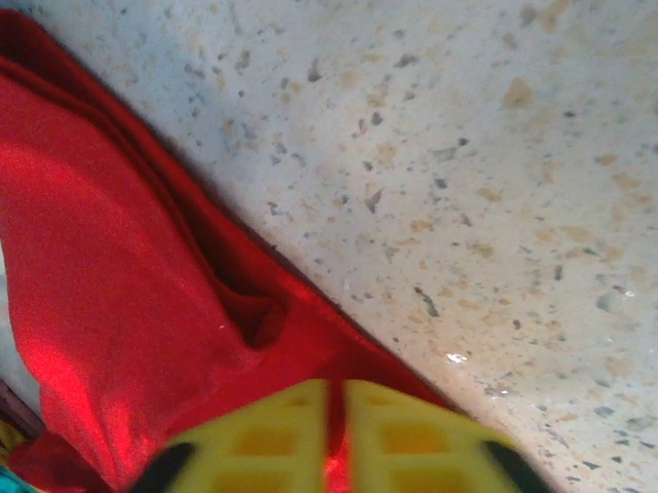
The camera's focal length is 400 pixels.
Query: Figure out whether the spot at (590, 423) or the spot at (48, 291) is nearer the camera.
Result: The spot at (590, 423) is closer to the camera.
Query: Figure out whether the spot at (607, 310) or the spot at (243, 177) is nearer the camera.
Result: The spot at (607, 310) is closer to the camera.
Query: Estimate how far the spot at (427, 98) lies from the spot at (607, 310) in the physical scene. [millimetres]
Result: They're about 45 millimetres apart.
Query: distance from camera to the spot at (427, 98) (millimetres)?
Result: Depth: 64 millimetres.
Query: Tell me the distance from the viewpoint to the spot at (464, 324). [millimetres]
Result: Its depth is about 82 millimetres.
